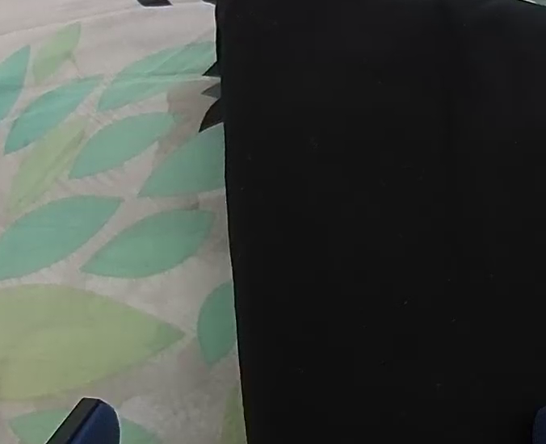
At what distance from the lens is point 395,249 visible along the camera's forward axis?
0.389ft

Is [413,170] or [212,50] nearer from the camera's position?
[413,170]

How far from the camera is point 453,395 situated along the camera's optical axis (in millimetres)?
103

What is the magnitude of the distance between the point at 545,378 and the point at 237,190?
94 millimetres

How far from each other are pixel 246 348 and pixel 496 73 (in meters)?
0.110

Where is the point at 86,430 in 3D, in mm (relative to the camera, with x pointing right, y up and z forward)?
(-41, -43, 95)

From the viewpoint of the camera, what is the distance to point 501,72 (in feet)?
0.458

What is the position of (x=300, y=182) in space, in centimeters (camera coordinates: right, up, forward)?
(0.7, 1.0, 12.9)

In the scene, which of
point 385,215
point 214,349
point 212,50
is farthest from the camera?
point 212,50

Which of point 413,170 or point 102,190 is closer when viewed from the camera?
point 413,170

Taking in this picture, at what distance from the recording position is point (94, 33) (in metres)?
0.228

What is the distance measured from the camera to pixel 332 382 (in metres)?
0.107

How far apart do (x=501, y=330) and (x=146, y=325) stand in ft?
0.338

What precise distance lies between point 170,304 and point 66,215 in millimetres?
55

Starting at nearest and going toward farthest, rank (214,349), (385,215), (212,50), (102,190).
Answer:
(385,215) → (214,349) → (102,190) → (212,50)

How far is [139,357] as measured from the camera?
0.471 feet

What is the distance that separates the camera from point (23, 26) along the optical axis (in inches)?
9.33

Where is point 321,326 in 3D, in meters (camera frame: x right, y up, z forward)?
(0.011, -0.024, 0.112)

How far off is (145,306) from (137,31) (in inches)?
5.65

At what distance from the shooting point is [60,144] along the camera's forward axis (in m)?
0.190

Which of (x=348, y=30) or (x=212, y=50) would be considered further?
(x=212, y=50)

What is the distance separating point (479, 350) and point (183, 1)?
0.220 meters

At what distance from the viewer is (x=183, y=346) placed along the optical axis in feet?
0.478
